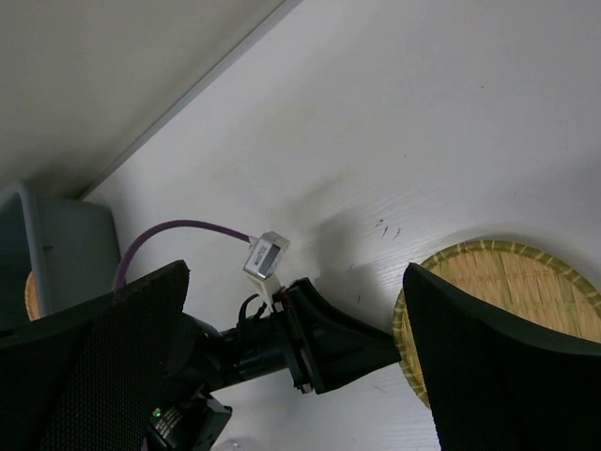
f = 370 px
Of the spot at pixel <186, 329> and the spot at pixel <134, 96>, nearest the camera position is the spot at pixel <186, 329>.
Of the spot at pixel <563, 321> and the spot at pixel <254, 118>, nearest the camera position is the spot at pixel <563, 321>.
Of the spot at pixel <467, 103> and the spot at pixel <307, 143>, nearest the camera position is the spot at pixel <467, 103>.
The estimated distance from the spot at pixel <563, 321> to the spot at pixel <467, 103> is 21 cm.
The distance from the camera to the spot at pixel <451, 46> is 35 cm.
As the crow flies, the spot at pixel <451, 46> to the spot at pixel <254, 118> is 25 cm.
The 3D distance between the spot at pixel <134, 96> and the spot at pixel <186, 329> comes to 41 cm.
